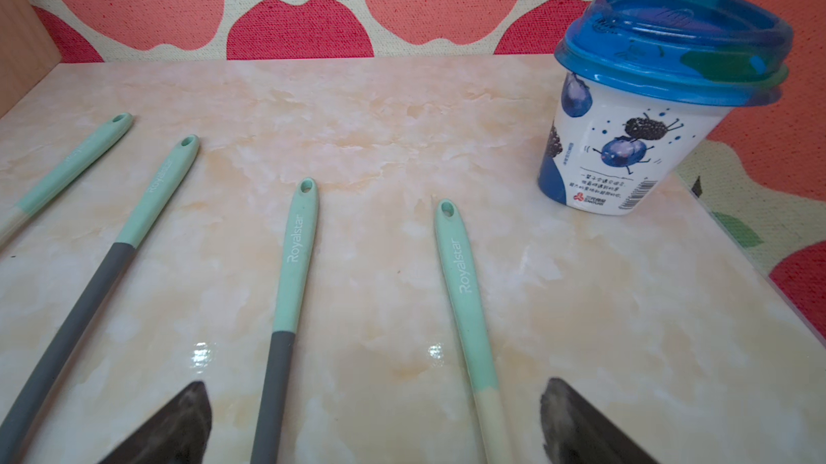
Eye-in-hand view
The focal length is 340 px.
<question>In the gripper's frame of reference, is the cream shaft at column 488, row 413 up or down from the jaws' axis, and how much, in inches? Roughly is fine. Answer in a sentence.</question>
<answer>In the tool frame, the vertical correction needed to align with the cream shaft at column 488, row 413 is 2 in down.</answer>
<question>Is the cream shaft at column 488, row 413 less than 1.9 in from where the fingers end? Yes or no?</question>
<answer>no</answer>
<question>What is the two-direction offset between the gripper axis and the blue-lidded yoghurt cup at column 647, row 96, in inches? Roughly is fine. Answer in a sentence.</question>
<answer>To center the blue-lidded yoghurt cup at column 647, row 96 on the tool axis, the gripper moves 5 in right and 2 in up.</answer>
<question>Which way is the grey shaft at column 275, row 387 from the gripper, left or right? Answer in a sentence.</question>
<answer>To center on the grey shaft at column 275, row 387, the arm must translate left.</answer>
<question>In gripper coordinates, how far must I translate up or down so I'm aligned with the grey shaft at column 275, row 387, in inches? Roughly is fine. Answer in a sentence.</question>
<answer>The gripper's vertical error to the grey shaft at column 275, row 387, expressed in its own frame, is 2 in down.</answer>
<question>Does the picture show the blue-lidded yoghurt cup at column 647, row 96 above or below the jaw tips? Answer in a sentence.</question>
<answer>The blue-lidded yoghurt cup at column 647, row 96 appears above the jaw tips in the picture.</answer>
